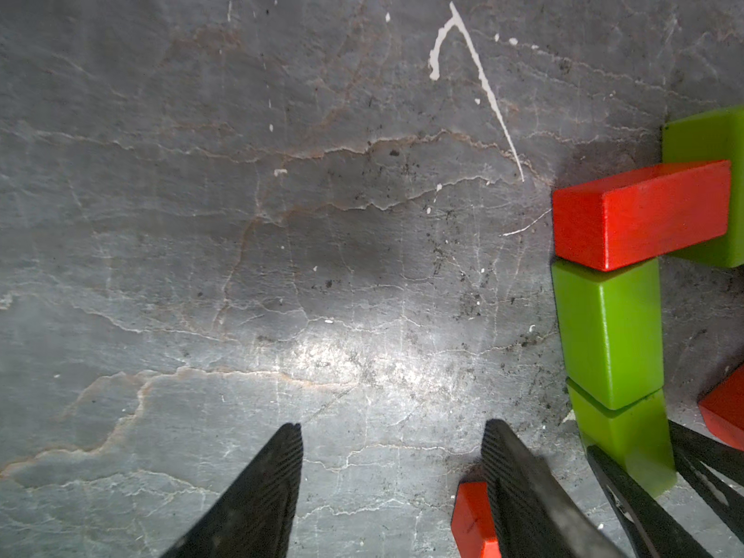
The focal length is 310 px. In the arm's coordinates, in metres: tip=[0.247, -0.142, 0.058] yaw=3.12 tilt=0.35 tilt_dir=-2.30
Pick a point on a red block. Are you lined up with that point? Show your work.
Red block: at (471, 517)
Where the gripper would land: (368, 365)
Offset right in the image ≈ 0.048 m
Offset up in the image ≈ -0.074 m
Image right, in the arm's axes = (cos(yaw), sin(yaw)) = (cos(3.12), sin(3.12)) = (-1.000, 0.022)
Image up, in the arm's axes = (-sin(yaw), cos(yaw)) = (-0.022, -1.000)
Move = offset right × image right + offset up × image up = 0.048 × (-1.000, 0.022) + (-0.074) × (-0.022, -1.000) = (-0.046, 0.075) m
New position = tip + move = (0.247, -0.142) + (-0.046, 0.075) = (0.201, -0.067) m
Distance to move = √((-0.046)² + 0.075²) = 0.088 m
Lined up (within 0.02 m)? 0.088 ≥ 0.02, so no
